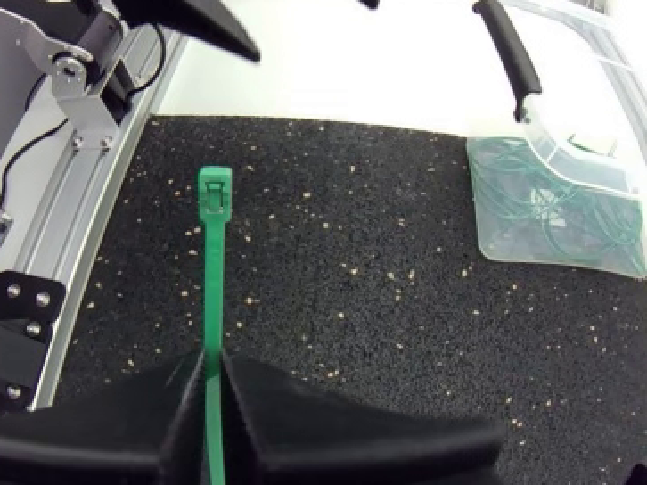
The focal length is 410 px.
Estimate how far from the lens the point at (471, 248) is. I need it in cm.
From the lens, the point at (471, 248) is about 35.5 cm away.

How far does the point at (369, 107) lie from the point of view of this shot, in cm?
The distance from the camera to the point at (369, 107) is 43.8 cm.

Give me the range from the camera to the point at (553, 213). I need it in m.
Relative to the camera, the point at (553, 213) sits at a depth of 0.347 m.

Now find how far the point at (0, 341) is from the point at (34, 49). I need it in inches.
The point at (34, 49) and the point at (0, 341) are 10.2 in apart.

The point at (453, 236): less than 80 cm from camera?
Yes

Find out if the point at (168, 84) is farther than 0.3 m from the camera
Yes

